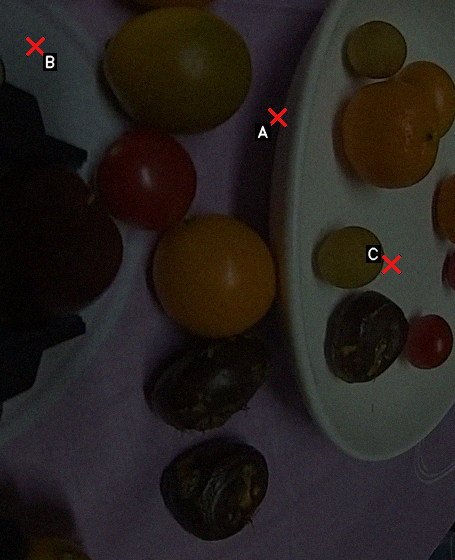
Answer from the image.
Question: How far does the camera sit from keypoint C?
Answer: approximately 9.0 inches

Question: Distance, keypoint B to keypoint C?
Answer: approximately 7.7 inches

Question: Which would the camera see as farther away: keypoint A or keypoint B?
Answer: keypoint A

